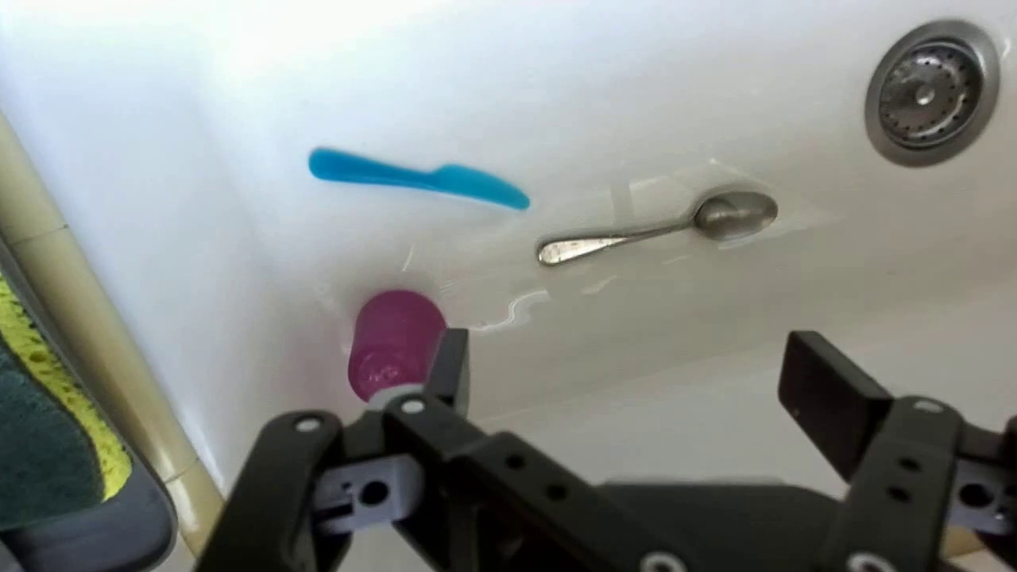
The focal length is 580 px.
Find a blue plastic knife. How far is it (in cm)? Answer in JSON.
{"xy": [416, 176], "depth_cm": 46.3}
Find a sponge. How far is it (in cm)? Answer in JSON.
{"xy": [56, 430], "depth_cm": 24.8}
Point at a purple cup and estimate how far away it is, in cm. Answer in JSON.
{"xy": [398, 338], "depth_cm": 43.2}
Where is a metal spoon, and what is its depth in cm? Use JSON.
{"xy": [735, 215], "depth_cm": 49.1}
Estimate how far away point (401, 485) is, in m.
0.115
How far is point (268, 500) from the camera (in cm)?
8.8
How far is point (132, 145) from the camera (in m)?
0.347
